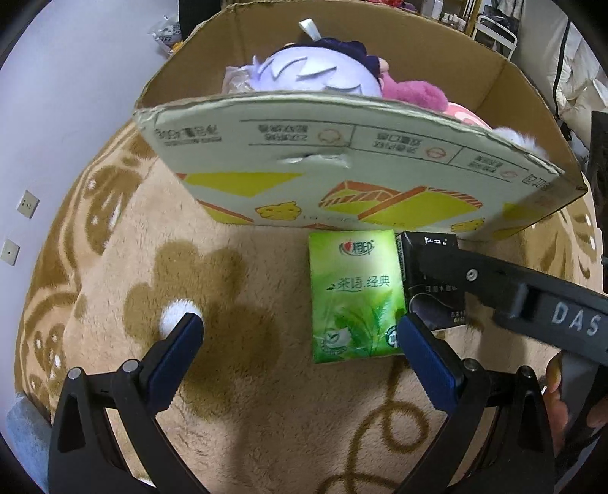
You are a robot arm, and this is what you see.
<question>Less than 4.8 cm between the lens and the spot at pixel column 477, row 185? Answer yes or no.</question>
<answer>no</answer>
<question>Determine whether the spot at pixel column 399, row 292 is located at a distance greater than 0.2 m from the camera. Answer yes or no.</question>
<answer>no</answer>
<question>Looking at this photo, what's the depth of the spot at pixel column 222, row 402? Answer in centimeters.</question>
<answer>Close to 11.8 cm.</answer>
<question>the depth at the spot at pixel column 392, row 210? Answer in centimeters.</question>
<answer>Approximately 12.3 cm.</answer>
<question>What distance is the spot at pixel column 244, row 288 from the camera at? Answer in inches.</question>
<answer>Close to 5.8 in.</answer>
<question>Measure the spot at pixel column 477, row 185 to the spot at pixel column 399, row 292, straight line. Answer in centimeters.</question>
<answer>I'd say 7.0 cm.</answer>
